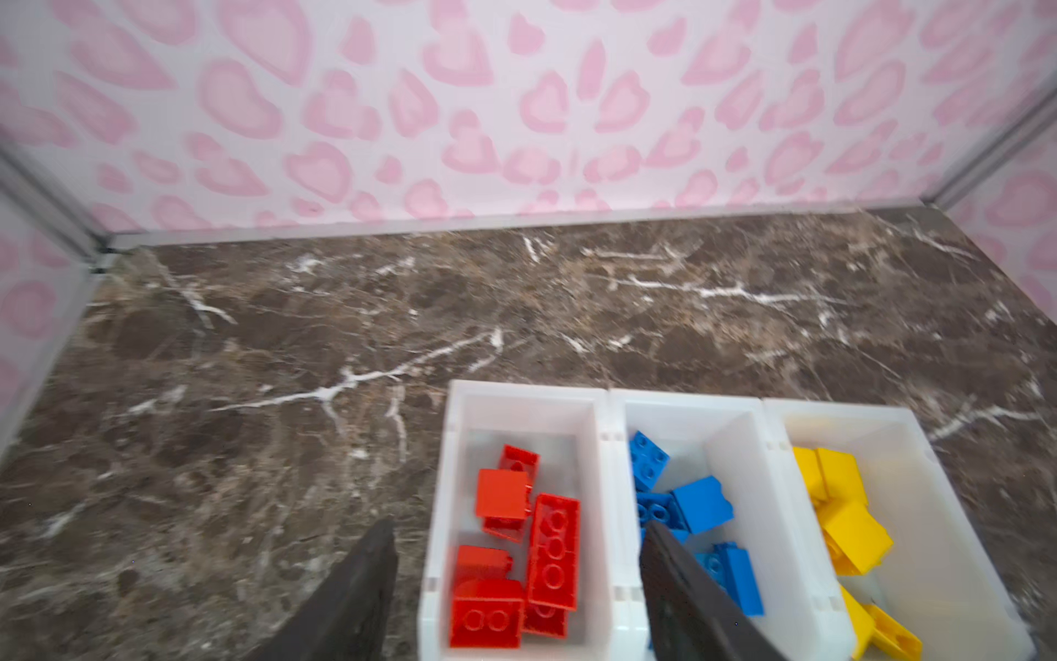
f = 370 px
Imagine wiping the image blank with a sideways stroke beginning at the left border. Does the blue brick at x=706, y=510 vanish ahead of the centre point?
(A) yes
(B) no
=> (B) no
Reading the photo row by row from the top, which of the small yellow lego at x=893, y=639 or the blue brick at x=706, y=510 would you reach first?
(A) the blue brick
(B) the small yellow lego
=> (A) the blue brick
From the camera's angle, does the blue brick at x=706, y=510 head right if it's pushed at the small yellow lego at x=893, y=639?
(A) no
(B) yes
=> (B) yes
